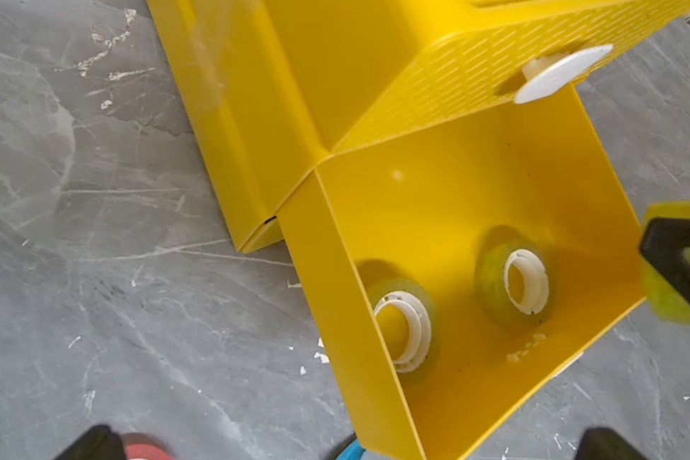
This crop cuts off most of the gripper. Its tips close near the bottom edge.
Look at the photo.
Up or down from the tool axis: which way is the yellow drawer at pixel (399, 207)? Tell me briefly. You'd move down.
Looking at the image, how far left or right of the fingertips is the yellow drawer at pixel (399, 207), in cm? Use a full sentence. Centering the tool tip on the yellow drawer at pixel (399, 207) calls for a sideways translation of 3.3 cm right.
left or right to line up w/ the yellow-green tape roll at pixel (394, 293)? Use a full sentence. For alignment with the yellow-green tape roll at pixel (394, 293), the direction of travel is right.
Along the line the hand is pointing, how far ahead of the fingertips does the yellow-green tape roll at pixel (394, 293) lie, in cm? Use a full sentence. Along the gripper's pointing direction, the yellow-green tape roll at pixel (394, 293) lies ahead of the fingertips by 13.2 cm.
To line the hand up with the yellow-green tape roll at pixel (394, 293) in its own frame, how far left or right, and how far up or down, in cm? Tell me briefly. Go 2.6 cm right and 6.9 cm down.
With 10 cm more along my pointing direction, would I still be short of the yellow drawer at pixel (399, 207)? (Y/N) Y
